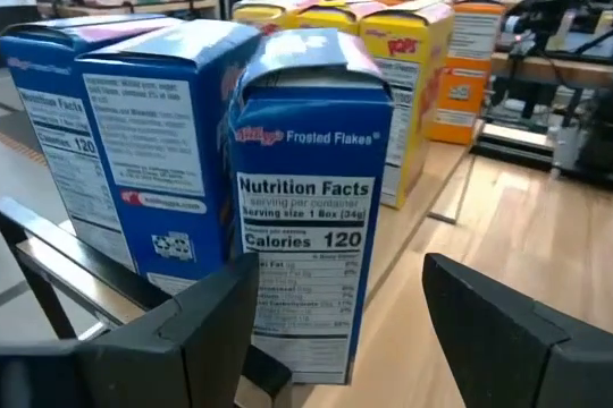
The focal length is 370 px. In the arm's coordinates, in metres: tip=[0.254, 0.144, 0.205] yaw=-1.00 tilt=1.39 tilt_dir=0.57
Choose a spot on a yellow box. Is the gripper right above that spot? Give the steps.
Yellow box: pixel (406, 30)
Where the gripper would land: (346, 271)
Offset right in the image ≈ 0.042 m
Offset up in the image ≈ 0.141 m
Image right, in the arm's axes = (cos(yaw), sin(yaw)) = (cos(-1.00), sin(-1.00)) = (0.540, -0.841)
Image up, in the arm's axes = (-sin(yaw), cos(yaw)) = (0.841, 0.540)
Move = offset right · image right + offset up · image up = 0.042 · (0.540, -0.841) + 0.141 · (0.841, 0.540) = (0.141, 0.041) m
New position = tip + move = (0.254, 0.144) + (0.141, 0.041) = (0.395, 0.185) m
Distance to move = √(0.141² + 0.041²) = 0.147 m
Lined up (within 0.02 m)? 0.147 ≥ 0.02, so no
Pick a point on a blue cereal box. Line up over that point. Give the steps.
Blue cereal box: pixel (41, 45)
Where the gripper would land: (346, 271)
Offset right in the image ≈ -0.112 m
Offset up in the image ≈ 0.062 m
Image right, in the arm's axes = (cos(yaw), sin(yaw)) = (cos(-1.00), sin(-1.00)) = (0.540, -0.841)
Image up, in the arm's axes = (-sin(yaw), cos(yaw)) = (0.841, 0.540)
Move = offset right · image right + offset up · image up = -0.112 · (0.540, -0.841) + 0.062 · (0.841, 0.540) = (-0.008, 0.128) m
New position = tip + move = (0.254, 0.144) + (-0.008, 0.128) = (0.246, 0.272) m
Distance to move = √((-0.008)² + 0.128²) = 0.128 m
Already lined up (within 0.02 m)? 0.128 ≥ 0.02, so no
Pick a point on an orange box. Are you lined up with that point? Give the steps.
Orange box: pixel (464, 77)
Where the gripper would land: (346, 271)
Offset right in the image ≈ 0.125 m
Offset up in the image ≈ 0.256 m
Image right, in the arm's axes = (cos(yaw), sin(yaw)) = (cos(-1.00), sin(-1.00)) = (0.540, -0.841)
Image up, in the arm's axes = (-sin(yaw), cos(yaw)) = (0.841, 0.540)
Move = offset right · image right + offset up · image up = 0.125 · (0.540, -0.841) + 0.256 · (0.841, 0.540) = (0.283, 0.033) m
New position = tip + move = (0.254, 0.144) + (0.283, 0.033) = (0.537, 0.177) m
Distance to move = √(0.283² + 0.033²) = 0.285 m
Lined up (within 0.02 m)? 0.285 ≥ 0.02, so no
